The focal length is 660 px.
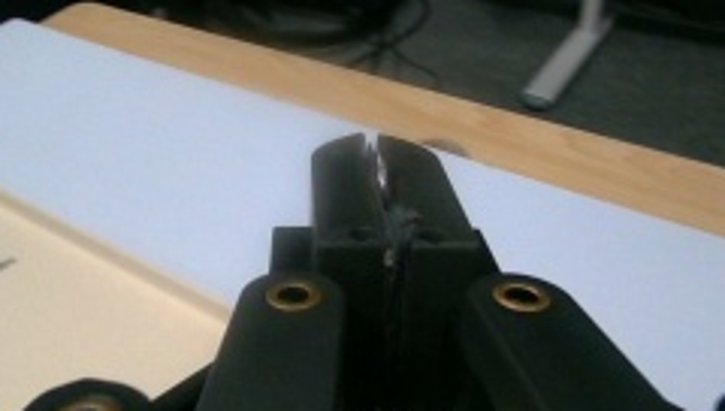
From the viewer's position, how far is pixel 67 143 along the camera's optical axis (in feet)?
1.822

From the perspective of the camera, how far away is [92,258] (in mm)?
451

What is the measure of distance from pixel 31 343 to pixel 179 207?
141 millimetres

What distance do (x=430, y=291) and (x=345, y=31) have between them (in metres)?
1.854

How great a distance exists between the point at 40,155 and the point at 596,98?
1.376m

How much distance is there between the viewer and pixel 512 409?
6.4cm

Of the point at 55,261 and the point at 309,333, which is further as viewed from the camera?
the point at 55,261

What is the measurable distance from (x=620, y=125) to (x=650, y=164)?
1.088m

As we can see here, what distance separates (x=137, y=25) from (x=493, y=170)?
47.3 centimetres

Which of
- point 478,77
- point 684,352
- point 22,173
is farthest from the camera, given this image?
point 478,77

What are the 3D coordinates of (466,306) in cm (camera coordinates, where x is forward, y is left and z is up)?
(7.5, -1.1, -1.1)

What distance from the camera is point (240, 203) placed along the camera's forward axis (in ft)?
1.601

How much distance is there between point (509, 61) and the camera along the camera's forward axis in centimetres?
175.5

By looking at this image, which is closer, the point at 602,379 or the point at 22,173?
the point at 602,379

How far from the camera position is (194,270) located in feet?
1.447

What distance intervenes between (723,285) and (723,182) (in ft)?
0.403

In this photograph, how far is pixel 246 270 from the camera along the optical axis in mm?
440

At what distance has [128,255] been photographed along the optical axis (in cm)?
43.6

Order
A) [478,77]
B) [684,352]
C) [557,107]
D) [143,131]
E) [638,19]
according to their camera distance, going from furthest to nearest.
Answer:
[638,19]
[478,77]
[557,107]
[143,131]
[684,352]

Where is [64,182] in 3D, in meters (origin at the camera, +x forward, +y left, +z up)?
(0.517, 0.243, 0.018)

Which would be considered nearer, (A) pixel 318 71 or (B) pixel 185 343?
(B) pixel 185 343

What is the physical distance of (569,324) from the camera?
7.0 centimetres

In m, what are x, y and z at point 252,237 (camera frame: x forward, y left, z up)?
(0.463, 0.079, -0.022)
